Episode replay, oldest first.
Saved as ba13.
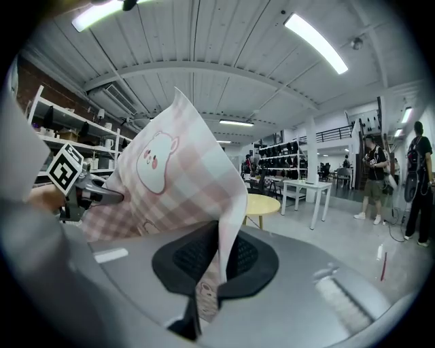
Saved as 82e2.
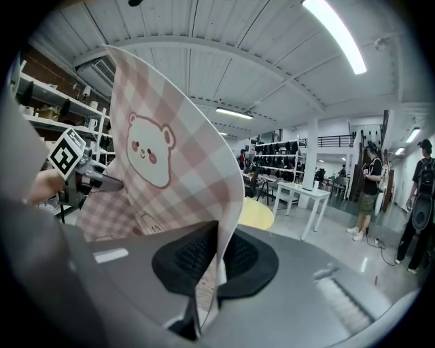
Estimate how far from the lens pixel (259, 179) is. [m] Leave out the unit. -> 3.59
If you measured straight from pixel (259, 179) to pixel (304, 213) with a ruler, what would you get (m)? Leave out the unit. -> 1.84
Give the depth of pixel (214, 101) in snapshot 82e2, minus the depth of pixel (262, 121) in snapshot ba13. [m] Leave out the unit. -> -0.89
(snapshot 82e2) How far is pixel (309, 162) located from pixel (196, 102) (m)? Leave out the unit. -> 3.99
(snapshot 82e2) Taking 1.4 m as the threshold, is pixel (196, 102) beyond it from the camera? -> Yes
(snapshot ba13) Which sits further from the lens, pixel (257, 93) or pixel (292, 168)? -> pixel (292, 168)
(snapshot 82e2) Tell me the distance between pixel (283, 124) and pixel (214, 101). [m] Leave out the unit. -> 2.80
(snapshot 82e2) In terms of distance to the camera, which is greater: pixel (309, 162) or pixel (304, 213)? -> pixel (309, 162)
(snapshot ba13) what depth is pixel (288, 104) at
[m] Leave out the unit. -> 2.45
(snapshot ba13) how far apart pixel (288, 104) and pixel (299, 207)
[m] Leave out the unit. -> 3.06
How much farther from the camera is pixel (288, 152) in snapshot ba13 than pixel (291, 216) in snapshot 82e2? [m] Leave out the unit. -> 1.00
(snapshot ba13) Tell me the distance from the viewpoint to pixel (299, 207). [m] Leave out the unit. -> 2.32
